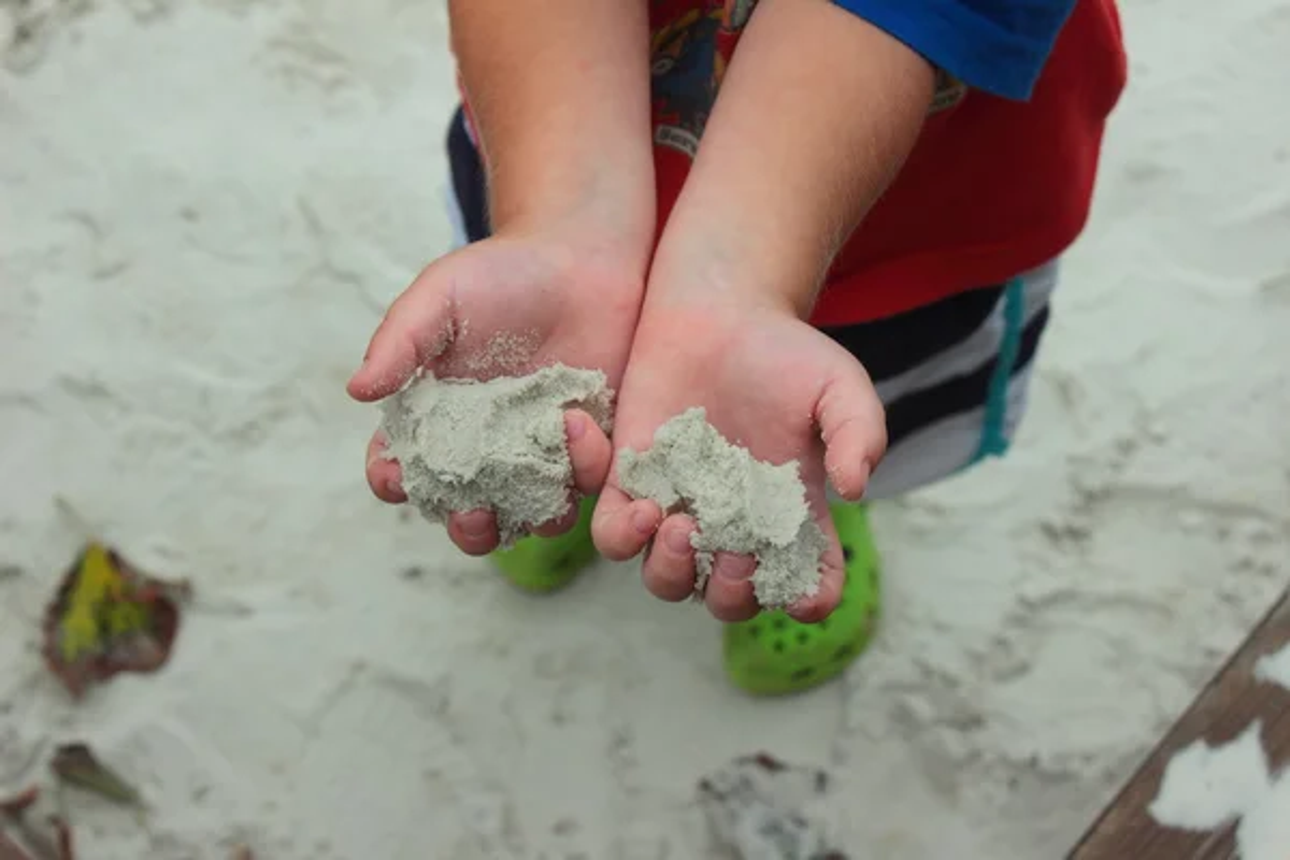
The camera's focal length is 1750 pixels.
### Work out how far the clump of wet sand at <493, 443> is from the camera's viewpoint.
approx. 47.2 centimeters

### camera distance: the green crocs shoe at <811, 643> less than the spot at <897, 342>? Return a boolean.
false

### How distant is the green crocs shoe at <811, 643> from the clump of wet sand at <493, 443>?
approx. 24.9 centimeters

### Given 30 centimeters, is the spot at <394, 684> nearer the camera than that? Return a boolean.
false

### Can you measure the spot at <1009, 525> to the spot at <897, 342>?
approx. 19.7 centimeters

